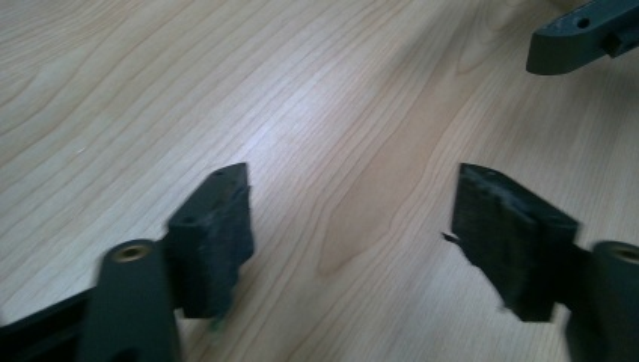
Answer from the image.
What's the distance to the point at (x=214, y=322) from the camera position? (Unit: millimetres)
106 millimeters
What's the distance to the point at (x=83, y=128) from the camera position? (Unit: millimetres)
118 millimeters
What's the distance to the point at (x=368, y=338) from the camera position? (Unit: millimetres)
115 millimeters
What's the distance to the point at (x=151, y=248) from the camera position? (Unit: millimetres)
67 millimeters
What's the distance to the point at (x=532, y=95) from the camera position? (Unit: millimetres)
179 millimeters
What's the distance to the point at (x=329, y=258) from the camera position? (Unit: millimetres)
122 millimeters
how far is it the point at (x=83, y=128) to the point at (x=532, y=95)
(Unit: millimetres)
215 millimeters
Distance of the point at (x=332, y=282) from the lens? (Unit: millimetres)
119 millimeters
